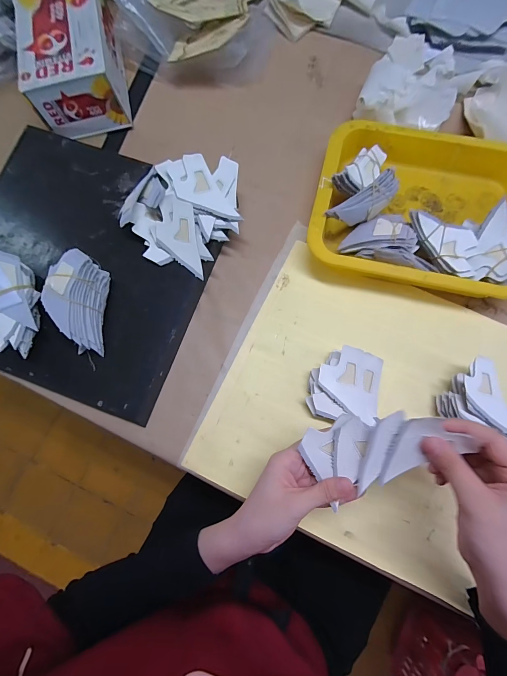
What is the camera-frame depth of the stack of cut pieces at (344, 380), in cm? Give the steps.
Edges: (345, 345), (335, 420)
Actual span across the view ≈ 8.5 cm
Apparent span = √((345 − 335)² + (420 − 345)²) = 76 px
Focal length ≈ 300 px
Distance from the camera = focal length × actual span ÷ apparent span = 300 × 8.5 ÷ 76 = 33.6 cm
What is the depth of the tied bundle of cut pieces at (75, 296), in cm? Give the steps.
Edges: (87, 255), (79, 354)
Actual span across the view ≈ 10.6 cm
Apparent span = √((87 − 79)² + (354 − 255)²) = 99 px
Distance from the camera = focal length × actual span ÷ apparent span = 300 × 10.6 ÷ 99 = 32.1 cm
